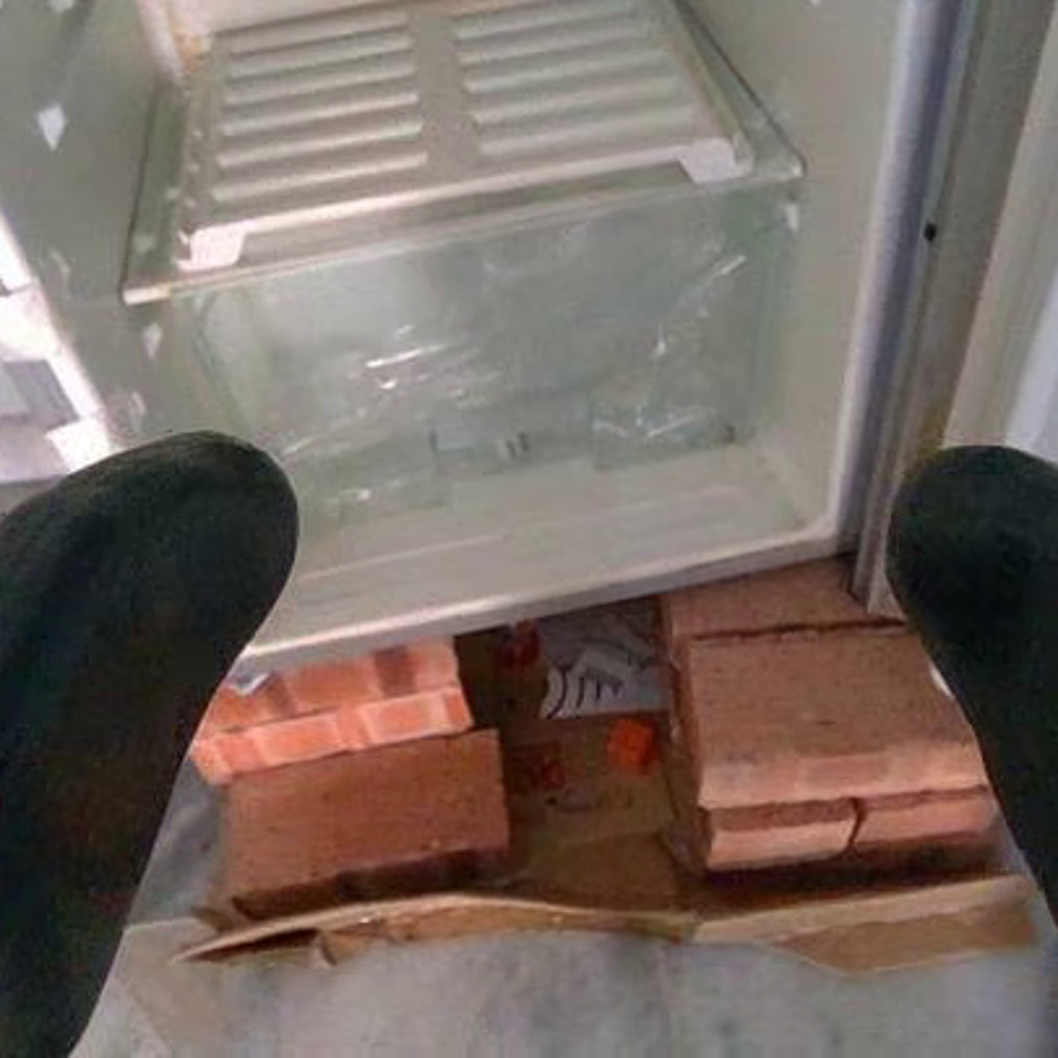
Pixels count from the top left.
true length of the bricks (centimeters) = 21
the bricks breadth (centimeters) = 9
the bricks or the crisper drawer farther away = bricks
